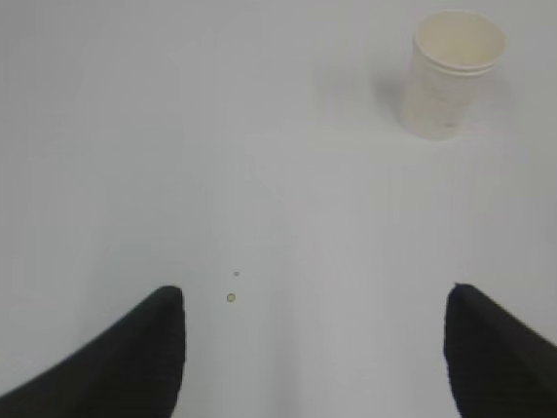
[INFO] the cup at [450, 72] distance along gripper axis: 26.6 cm
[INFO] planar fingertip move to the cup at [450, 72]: right by 10.2 cm, up by 2.9 cm
